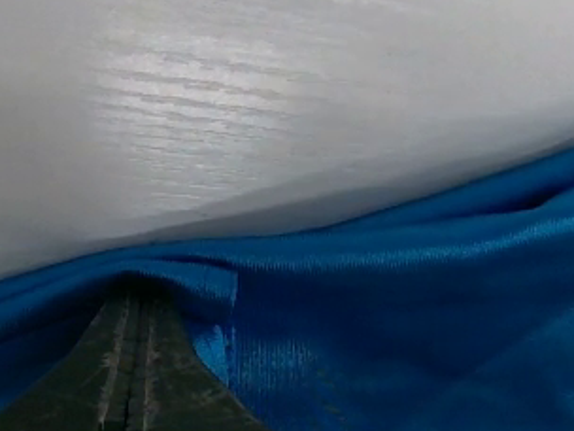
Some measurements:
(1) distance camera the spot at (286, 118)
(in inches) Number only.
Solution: 5.6
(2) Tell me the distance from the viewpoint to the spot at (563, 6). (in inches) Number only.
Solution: 5.9
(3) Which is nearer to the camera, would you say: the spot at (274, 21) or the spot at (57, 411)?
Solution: spot at (57, 411)
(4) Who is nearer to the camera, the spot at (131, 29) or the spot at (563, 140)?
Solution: spot at (131, 29)
